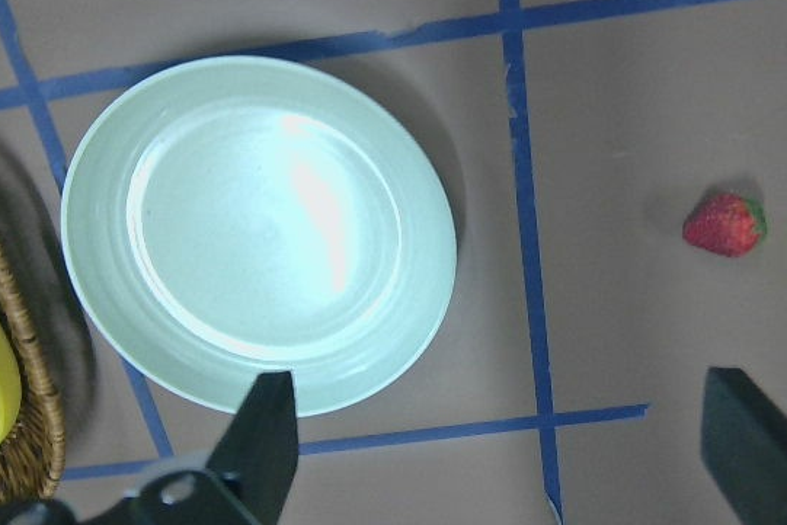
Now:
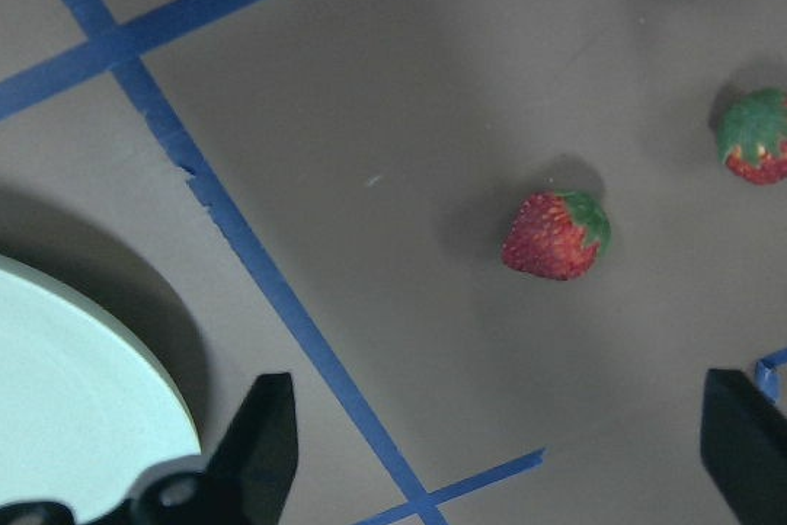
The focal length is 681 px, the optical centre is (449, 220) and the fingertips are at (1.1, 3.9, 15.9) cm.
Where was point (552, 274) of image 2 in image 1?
[722, 247]
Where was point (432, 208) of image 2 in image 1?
[649, 185]
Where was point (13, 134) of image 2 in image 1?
[428, 54]
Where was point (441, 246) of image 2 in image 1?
[644, 214]
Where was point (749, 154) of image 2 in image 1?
out of view
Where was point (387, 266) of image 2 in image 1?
[603, 218]
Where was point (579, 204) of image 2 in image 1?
[753, 205]
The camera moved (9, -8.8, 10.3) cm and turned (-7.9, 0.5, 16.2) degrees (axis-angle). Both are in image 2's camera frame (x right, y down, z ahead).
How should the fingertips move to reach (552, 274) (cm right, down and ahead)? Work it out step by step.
In image 1: (722, 247)
Lens distortion: small
Corrected for the turn = (722, 247) rotated by (7.9, -0.5, -16.2) degrees = (702, 77)
Shift in y = 77 - 274 = -197 px
Pixels from centre = 77 - 220 = -143 px
Depth = (focal length * move down - pixels from centre * move ahead) / shift = (681 * (-8.8) - (-143) * 10.3) / (-197) = (-5992.8 - (-1472.9)) / (-197) = -4519.9 / (-197) = 22.9 cm
Right of the camera = (x - centre x) * depth / focal length = (552 - 449) * 22.9 / 681 = 3.5 cm
Down from the camera = (y - centre y) * depth / focal length = (274 - 220) * 22.9 / 681 = 1.8 cm
From the fingertips = (right, down, depth) - fingertips = (3.5, 1.8, 22.9) - (1.1, 3.9, 15.9) = (2.4, -2.1, 7.0) cm
Is that point where the fingertips would close? no
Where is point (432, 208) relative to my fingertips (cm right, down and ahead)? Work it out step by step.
In image 1: (649, 185)
Lens distortion: small
Corrected for the turn = (649, 185) rotated by (7.9, -0.5, -16.2) degrees = (616, 36)
Shift in x = 616 - 432 = 184 px
Pixels from centre = 616 - 449 = 167 px
Depth = (focal length * move right - pixels from centre * move ahead) / shift = (681 * 9 - 167 * 10.3) / 184 = (6129 - 1720.1) / 184 = 4408.9 / 184 = 24.0 cm
Right of the camera = (x - centre x) * depth / focal length = (432 - 449) * 24.0 / 681 = -0.6 cm
Down from the camera = (y - centre y) * depth / focal length = (208 - 220) * 24.0 / 681 = -0.4 cm
From the fingertips = (right, down, depth) - fingertips = (-0.6, -0.4, 24.0) - (1.1, 3.9, 15.9) = (-1.7, -4.3, 8.1) cm
Is that point where the fingertips would close? no
